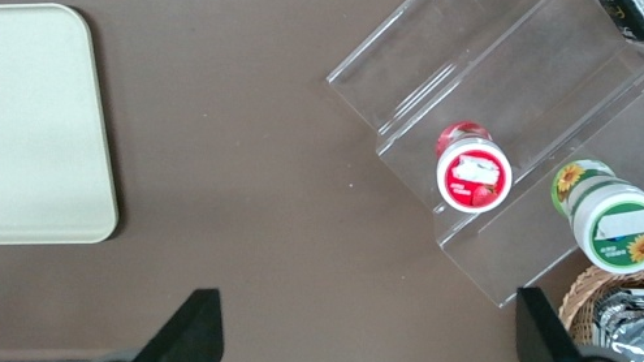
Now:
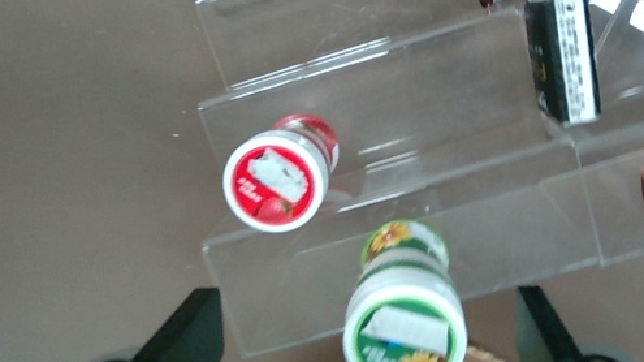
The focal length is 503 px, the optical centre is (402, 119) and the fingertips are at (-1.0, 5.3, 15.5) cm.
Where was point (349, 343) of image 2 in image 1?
[589, 250]
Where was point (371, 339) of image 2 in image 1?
[603, 241]
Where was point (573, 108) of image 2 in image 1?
out of view
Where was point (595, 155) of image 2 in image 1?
out of view
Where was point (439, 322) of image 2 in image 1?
[642, 211]
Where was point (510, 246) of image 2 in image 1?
out of view
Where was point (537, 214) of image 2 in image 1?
out of view
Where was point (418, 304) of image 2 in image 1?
[623, 205]
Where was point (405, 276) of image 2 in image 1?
[605, 193]
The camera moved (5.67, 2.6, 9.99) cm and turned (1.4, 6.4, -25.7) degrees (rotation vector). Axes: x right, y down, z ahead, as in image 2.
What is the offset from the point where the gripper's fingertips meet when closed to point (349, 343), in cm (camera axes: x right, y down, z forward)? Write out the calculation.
Same point in image 1: (589, 250)
Lens distortion: small
Corrected for the turn = (589, 250) rotated by (-1.4, -6.4, 25.7) degrees = (455, 314)
Disparity in x = 455 − 349 = 106 px
Pixels from centre = 455 − 402 = 53 px
Depth = (focal length × move right − pixels from centre × move ahead) ÷ disparity = (503 × 5.67 − 53 × 9.99) ÷ 106 = (2852.01 − 529.47) ÷ 106 = 2322.54 ÷ 106 = 21.9 cm
Right of the camera = (x − centre x) × depth ÷ focal length = (349 − 402) × 21.9 ÷ 503 = -2.3 cm
Down from the camera = (y − centre y) × depth ÷ focal length = (343 − 119) × 21.9 ÷ 503 = 9.8 cm
From the fingertips = (right, down, depth) − fingertips = (-2.3, 9.8, 21.9) − (-1.0, 5.3, 15.5) = (-1.3, 4.5, 6.4) cm
Between the fingers? no
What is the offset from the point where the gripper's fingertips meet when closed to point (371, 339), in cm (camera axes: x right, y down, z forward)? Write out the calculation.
Same point in image 1: (603, 241)
Lens distortion: small
Corrected for the turn = (603, 241) rotated by (-1.4, -6.4, 25.7) degrees = (471, 311)
Disparity in x = 471 − 371 = 100 px
Pixels from centre = 471 − 402 = 69 px
Depth = (focal length × move right − pixels from centre × move ahead) ÷ disparity = (503 × 5.67 − 69 × 9.99) ÷ 100 = (2852.01 − 689.31) ÷ 100 = 2162.7 ÷ 100 = 21.6 cm
Right of the camera = (x − centre x) × depth ÷ focal length = (371 − 402) × 21.6 ÷ 503 = -1.3 cm
Down from the camera = (y − centre y) × depth ÷ focal length = (339 − 119) × 21.6 ÷ 503 = 9.4 cm
From the fingertips = (right, down, depth) − fingertips = (-1.3, 9.4, 21.6) − (-1.0, 5.3, 15.5) = (-0.3, 4.1, 6.1) cm
Between the fingers? no
